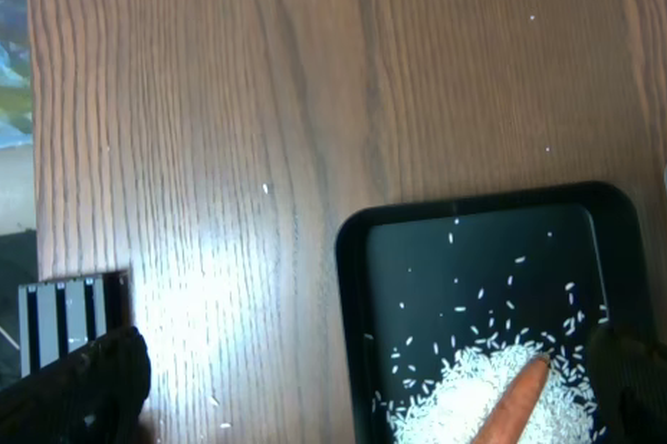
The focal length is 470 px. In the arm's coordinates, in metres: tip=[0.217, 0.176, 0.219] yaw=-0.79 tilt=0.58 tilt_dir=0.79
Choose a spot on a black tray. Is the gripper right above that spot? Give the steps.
Black tray: at (567, 226)
Spot straight below the gripper: (364, 276)
Gap right in the image ≈ 0.139 m
Gap up in the image ≈ 0.037 m
Image right, in the arm's axes = (cos(yaw), sin(yaw)) = (cos(-0.79), sin(-0.79)) = (0.704, -0.710)
Image up, in the arm's axes = (-sin(yaw), cos(yaw)) = (0.710, 0.704)
Move = gap right · image right + gap up · image up = 0.139 · (0.704, -0.710) + 0.037 · (0.710, 0.704) = (0.124, -0.073) m
New position = tip + move = (0.217, 0.176) + (0.124, -0.073) = (0.341, 0.103) m
Distance to move = √(0.124² + (-0.073)²) = 0.144 m
Lined up (within 0.02 m)? 0.144 ≥ 0.02, so no
